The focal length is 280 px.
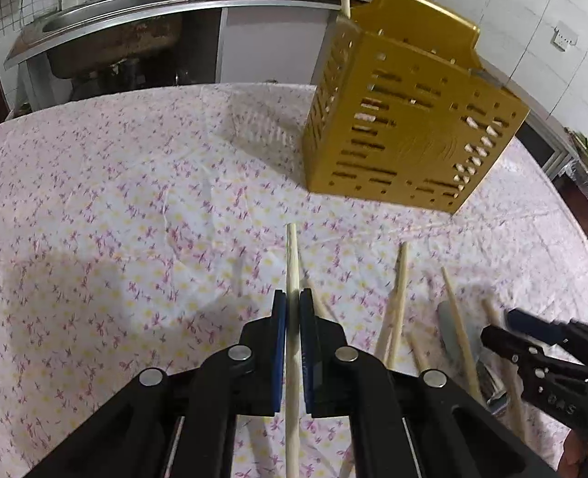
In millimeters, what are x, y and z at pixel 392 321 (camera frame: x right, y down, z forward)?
(64, 54, 173)

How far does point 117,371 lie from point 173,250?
8.2 centimetres

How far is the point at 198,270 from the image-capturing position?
0.164 meters

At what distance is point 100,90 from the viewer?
0.860m

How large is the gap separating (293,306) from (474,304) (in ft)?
0.529

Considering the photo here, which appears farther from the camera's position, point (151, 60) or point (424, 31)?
point (151, 60)

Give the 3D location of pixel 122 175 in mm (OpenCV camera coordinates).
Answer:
(-132, -48, 187)

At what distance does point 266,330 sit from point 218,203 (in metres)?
0.122

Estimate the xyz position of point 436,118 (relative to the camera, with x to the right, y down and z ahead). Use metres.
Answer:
(0.097, -0.081, 0.163)

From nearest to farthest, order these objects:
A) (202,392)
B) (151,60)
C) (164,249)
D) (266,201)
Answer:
(202,392), (164,249), (266,201), (151,60)

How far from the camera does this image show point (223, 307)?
15.5 centimetres

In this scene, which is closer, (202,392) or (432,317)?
(202,392)

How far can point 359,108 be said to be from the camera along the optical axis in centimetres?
16.0

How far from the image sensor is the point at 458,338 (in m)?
0.171

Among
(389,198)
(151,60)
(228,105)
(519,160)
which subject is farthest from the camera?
(151,60)

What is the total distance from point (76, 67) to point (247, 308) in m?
0.829

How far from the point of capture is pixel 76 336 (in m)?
0.121

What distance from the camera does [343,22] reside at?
0.145 metres

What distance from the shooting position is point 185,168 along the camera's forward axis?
0.204m

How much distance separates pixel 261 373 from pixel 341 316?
0.100 m

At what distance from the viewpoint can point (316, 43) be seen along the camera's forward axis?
3.334ft

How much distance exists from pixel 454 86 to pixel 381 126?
0.058m

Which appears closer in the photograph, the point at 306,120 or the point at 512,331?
the point at 512,331
